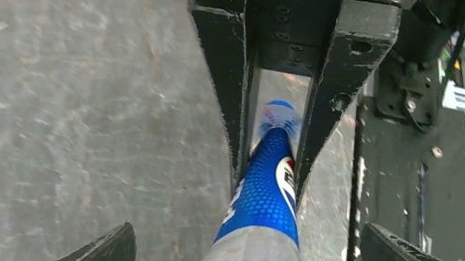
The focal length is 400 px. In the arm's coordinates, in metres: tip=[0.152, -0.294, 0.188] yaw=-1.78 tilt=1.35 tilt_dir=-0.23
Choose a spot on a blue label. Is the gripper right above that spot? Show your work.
Blue label: pixel (264, 198)
Where the gripper would land: (245, 240)
Gap right in the image ≈ 0.009 m
Gap up in the image ≈ 0.023 m
Image right, in the arm's axes = (cos(yaw), sin(yaw)) = (cos(-1.78), sin(-1.78)) = (-0.208, -0.978)
Image up, in the arm's axes = (-sin(yaw), cos(yaw)) = (0.978, -0.208)
Move = gap right · image right + gap up · image up = 0.009 · (-0.208, -0.978) + 0.023 · (0.978, -0.208) = (0.021, -0.014) m
Goal = tip + move = (0.152, -0.294) + (0.021, -0.014) = (0.173, -0.308) m
Distance to move = √(0.021² + (-0.014)²) = 0.025 m
Lined up (within 0.02 m)? 0.025 ≥ 0.02, so no
